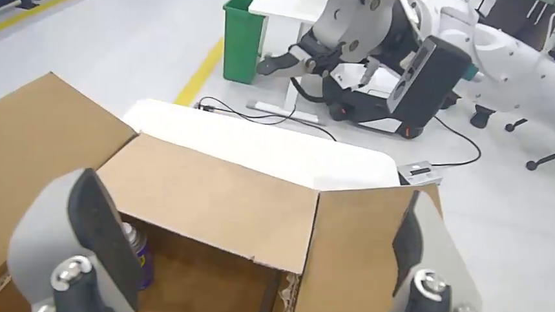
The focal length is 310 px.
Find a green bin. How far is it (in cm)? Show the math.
Pixel: (245, 28)
Edges: (224, 38), (261, 38)
Span in pixels = 261 - 224 = 37 px
Physical span ≈ 22.6 cm
Depth = focal length * physical span / span in pixels = 310 * 22.6 / 37 = 189.4 cm
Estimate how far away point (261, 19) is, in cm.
177.6
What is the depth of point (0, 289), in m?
0.239
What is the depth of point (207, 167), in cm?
34.7
